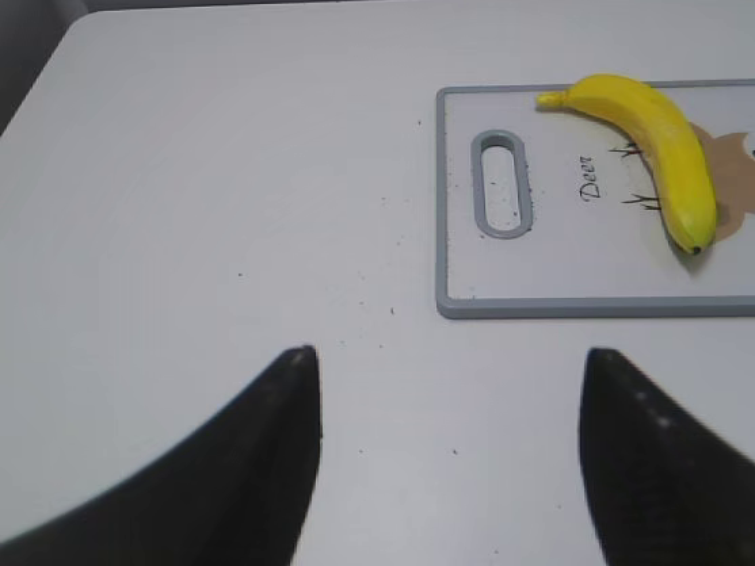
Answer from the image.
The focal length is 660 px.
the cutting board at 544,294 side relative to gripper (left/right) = right
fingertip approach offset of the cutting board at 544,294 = 27 centimetres
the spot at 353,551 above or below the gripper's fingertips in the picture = below
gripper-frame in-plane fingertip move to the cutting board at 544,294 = right by 6 centimetres, then down by 12 centimetres
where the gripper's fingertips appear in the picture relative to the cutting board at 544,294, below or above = below
